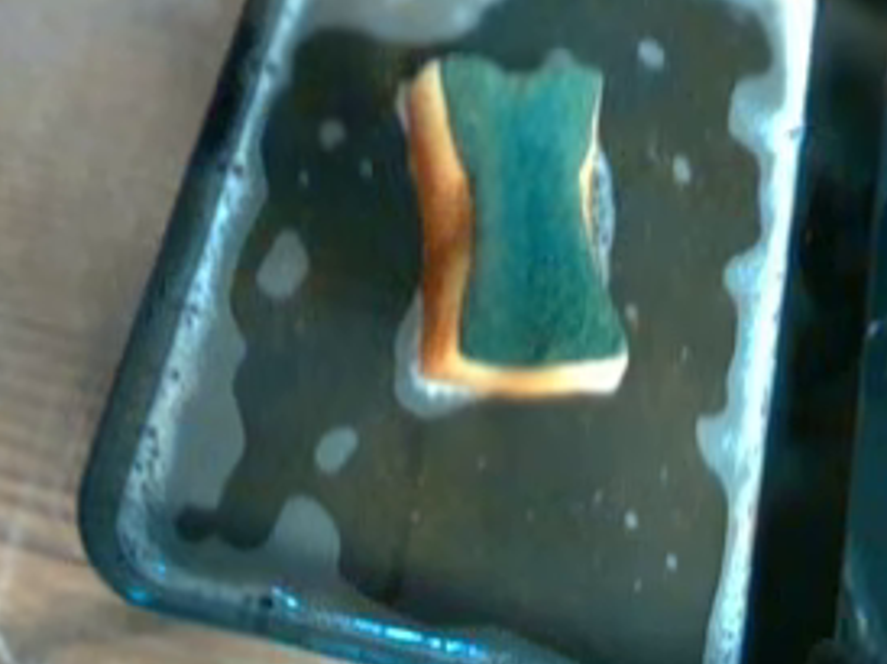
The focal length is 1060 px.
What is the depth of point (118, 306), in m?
0.288
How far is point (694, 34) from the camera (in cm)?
34.6
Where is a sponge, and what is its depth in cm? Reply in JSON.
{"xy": [519, 315], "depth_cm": 27.7}
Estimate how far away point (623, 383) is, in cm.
30.5
